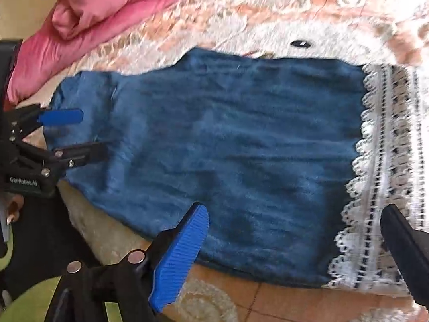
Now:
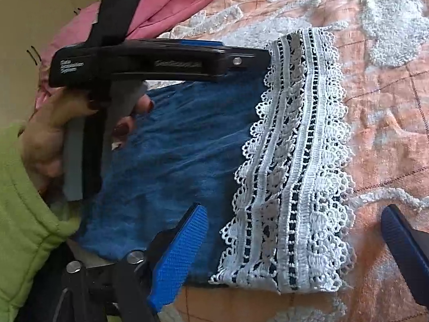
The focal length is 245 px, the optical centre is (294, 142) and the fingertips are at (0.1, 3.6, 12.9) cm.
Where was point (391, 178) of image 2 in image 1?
out of view
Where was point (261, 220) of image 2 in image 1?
[379, 236]
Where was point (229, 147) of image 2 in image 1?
[335, 156]
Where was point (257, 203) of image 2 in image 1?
[377, 221]
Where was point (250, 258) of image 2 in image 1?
[368, 267]
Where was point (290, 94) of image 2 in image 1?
[395, 126]
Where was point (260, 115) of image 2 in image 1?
[365, 135]
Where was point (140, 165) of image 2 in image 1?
[202, 135]
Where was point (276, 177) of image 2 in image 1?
[397, 202]
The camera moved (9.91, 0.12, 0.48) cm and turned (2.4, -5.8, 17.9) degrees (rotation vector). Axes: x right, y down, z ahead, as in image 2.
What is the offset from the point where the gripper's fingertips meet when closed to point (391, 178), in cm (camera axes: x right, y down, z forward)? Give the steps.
In image 1: out of view, so can't triangulate
Depth by eye: about 12.6 cm
Right of the camera: about 5.3 cm
Down from the camera: about 2.0 cm
Offset = (right, down, depth) - fingertips = (5.3, 2.0, 12.6) - (0.1, 3.6, 12.9) = (5.2, -1.6, -0.3) cm
If I closed now, would that point be between the fingertips? no
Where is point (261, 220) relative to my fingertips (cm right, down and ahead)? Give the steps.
In image 1: (379, 236)
Lens distortion: too large to triangulate
Depth by eye: about 12.2 cm
Right of the camera: about -1.7 cm
Down from the camera: about 4.1 cm
Offset = (right, down, depth) - fingertips = (-1.7, 4.1, 12.2) - (0.1, 3.6, 12.9) = (-1.8, 0.5, -0.7) cm
If I closed now, would that point be between the fingertips? yes
